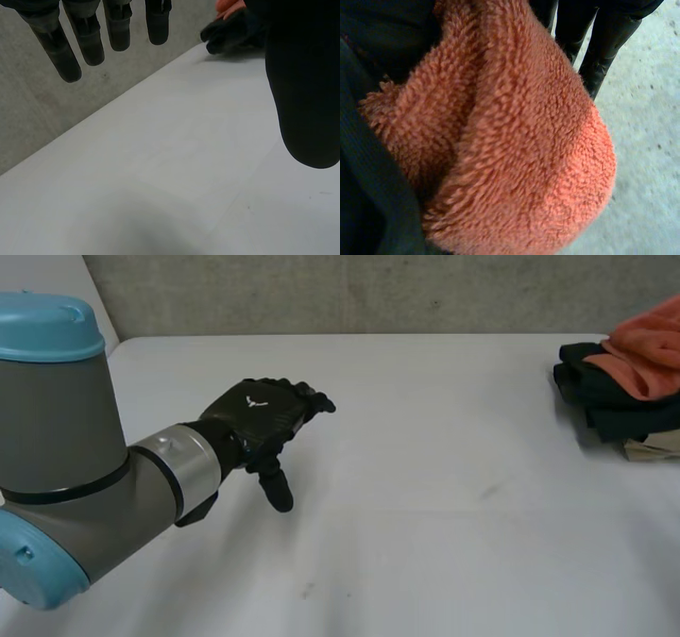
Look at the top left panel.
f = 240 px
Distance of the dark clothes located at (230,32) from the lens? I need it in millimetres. Roughly 626 millimetres.
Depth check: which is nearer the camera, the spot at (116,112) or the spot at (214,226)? The spot at (214,226) is closer.
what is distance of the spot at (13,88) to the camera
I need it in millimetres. The camera is 577 millimetres from the spot at (13,88).
